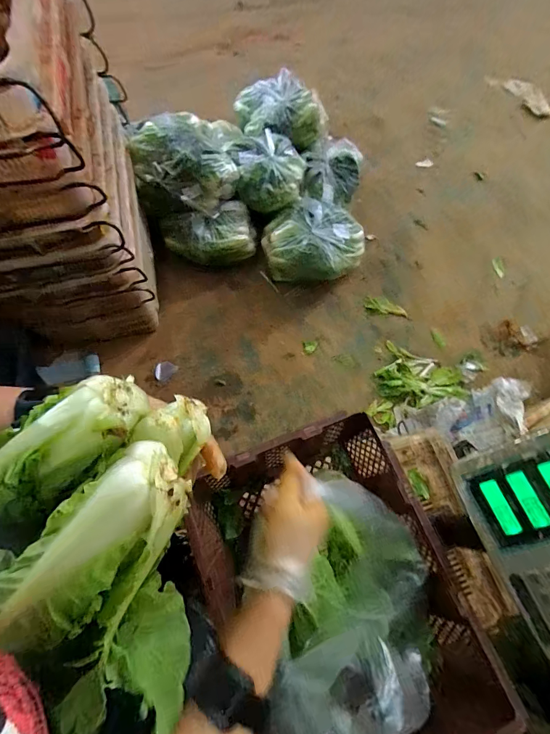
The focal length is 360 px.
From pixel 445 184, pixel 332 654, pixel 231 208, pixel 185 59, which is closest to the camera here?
pixel 332 654

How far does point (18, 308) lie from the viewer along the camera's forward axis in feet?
3.305

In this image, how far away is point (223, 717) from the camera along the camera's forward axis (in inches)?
10.41

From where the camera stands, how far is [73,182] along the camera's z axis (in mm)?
723

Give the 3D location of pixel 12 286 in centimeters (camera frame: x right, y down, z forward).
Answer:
(-67.7, -20.7, 92.9)

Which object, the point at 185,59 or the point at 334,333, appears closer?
the point at 334,333

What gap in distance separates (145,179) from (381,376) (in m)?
1.083

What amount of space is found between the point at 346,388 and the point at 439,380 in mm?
340

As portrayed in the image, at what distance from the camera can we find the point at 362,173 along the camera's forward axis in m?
1.702

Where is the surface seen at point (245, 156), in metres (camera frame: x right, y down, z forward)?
(-0.110, -0.786, 1.351)

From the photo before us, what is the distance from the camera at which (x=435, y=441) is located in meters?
0.828

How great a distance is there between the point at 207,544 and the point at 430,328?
121.2cm

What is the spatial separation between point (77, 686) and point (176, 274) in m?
1.330

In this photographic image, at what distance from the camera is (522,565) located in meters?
0.442

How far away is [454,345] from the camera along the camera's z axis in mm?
1410

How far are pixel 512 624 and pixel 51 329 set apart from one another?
65.06 inches

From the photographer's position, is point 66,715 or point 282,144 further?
point 282,144

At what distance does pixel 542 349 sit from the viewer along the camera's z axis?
1384mm

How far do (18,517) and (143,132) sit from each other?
1.370m

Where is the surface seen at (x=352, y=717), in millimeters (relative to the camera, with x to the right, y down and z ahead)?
(74, 336, 347)

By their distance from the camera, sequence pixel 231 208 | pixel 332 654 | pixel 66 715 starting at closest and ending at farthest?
pixel 66 715 → pixel 332 654 → pixel 231 208

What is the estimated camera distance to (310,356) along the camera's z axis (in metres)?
1.435

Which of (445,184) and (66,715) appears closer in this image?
(66,715)
